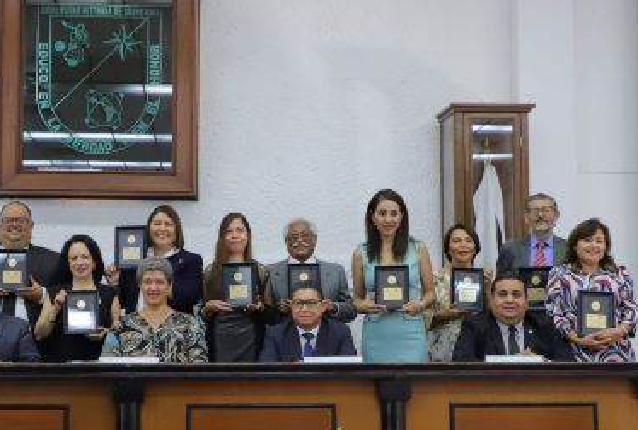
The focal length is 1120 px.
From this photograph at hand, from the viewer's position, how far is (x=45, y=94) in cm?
672

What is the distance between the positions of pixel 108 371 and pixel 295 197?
10.1 feet

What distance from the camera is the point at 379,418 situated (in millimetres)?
4078

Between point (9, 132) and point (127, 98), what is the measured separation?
735 millimetres

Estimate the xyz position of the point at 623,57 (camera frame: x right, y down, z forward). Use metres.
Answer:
(1.93, -1.00, 7.22)

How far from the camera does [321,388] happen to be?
4.08 metres

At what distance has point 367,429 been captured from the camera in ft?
13.4

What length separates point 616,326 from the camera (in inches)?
184

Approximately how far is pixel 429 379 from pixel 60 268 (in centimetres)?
206

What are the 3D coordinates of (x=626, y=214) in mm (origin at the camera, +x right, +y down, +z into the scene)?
(1929, -3, 7108)

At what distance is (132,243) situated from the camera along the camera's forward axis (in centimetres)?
537

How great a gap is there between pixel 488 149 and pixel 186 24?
1.96 m

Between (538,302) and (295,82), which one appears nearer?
(538,302)

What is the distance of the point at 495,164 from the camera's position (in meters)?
6.61

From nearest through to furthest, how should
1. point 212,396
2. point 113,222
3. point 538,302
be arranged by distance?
point 212,396 < point 538,302 < point 113,222

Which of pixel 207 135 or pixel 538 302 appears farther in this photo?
pixel 207 135

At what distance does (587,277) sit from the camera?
15.9ft

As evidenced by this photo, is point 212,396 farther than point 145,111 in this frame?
No

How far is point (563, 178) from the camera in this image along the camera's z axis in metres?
6.95

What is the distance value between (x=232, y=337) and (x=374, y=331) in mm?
670

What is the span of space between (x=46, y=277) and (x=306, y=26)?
8.54 ft

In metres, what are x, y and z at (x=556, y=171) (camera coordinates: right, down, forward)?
(1.46, -0.26, 6.95)

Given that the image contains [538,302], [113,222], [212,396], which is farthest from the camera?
[113,222]
